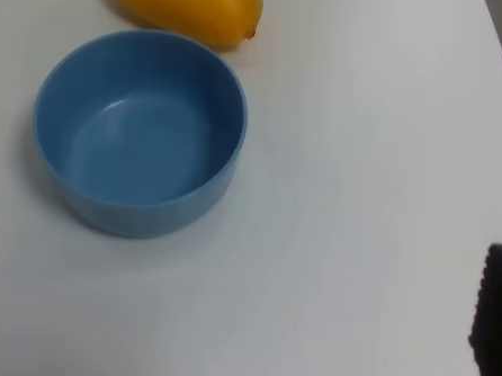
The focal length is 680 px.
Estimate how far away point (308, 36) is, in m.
0.485
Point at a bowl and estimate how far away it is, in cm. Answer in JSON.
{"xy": [140, 113], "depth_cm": 42.8}
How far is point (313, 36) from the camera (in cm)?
48.5
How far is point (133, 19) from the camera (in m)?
0.487
